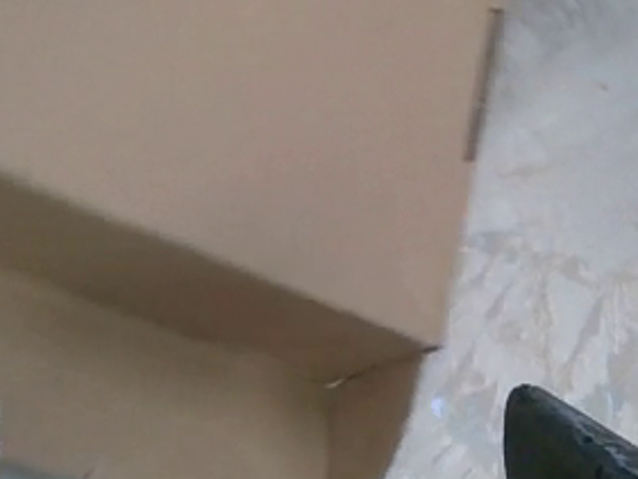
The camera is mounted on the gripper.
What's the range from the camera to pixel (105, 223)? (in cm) Approx. 21.9 centimeters
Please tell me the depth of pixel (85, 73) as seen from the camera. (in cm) Approx. 22.2 centimeters
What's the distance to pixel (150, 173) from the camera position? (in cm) Approx. 22.4 centimeters
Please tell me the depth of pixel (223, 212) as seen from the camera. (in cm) Approx. 22.9 centimeters
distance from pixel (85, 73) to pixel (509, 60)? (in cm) Approx. 21.4 centimeters
